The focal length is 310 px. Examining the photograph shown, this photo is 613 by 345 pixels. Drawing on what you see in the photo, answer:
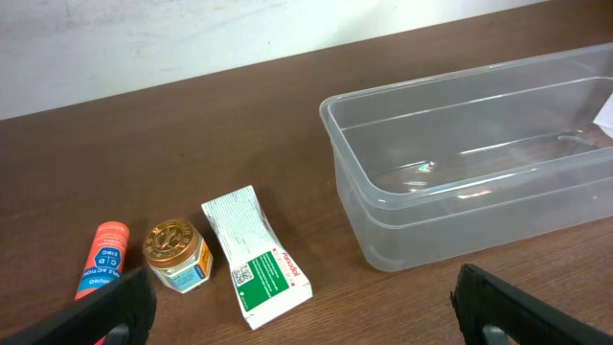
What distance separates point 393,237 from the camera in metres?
0.212

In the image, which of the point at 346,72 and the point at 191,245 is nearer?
the point at 191,245

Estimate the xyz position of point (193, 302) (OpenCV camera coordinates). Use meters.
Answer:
(-0.091, 0.103, 0.247)

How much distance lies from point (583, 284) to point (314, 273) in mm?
204

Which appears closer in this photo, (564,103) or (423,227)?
(423,227)

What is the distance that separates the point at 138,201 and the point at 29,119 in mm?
337

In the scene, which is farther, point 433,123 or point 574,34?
point 574,34

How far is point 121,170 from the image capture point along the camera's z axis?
1.253ft

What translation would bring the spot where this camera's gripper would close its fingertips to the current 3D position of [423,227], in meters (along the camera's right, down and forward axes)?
(0.079, 0.003, 0.115)

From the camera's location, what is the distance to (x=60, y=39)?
47.1cm

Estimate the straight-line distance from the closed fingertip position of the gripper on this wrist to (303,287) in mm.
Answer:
135

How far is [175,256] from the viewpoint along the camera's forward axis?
0.227 metres

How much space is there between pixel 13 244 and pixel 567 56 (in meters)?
0.569

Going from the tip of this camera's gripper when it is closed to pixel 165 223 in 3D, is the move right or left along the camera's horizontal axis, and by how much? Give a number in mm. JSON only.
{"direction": "left", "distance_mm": 111}

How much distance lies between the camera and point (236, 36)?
0.552 m

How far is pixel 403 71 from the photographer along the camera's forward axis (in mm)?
518

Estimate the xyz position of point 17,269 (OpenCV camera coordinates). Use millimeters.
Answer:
(-269, 89, 285)

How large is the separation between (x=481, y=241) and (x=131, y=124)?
0.474m

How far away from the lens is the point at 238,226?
259 mm

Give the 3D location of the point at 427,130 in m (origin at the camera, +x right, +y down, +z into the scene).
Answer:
(0.121, -0.043, 0.314)

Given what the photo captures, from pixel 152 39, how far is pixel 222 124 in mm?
215

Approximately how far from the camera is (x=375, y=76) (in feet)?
1.678

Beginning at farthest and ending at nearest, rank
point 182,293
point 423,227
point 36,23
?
point 36,23, point 182,293, point 423,227

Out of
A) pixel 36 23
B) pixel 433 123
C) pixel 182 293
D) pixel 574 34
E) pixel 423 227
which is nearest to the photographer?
pixel 423 227

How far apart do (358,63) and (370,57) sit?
35 mm

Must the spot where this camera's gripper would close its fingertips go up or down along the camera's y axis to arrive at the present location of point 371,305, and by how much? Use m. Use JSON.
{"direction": "down", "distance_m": 0.066}

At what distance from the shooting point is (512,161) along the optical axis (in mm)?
336
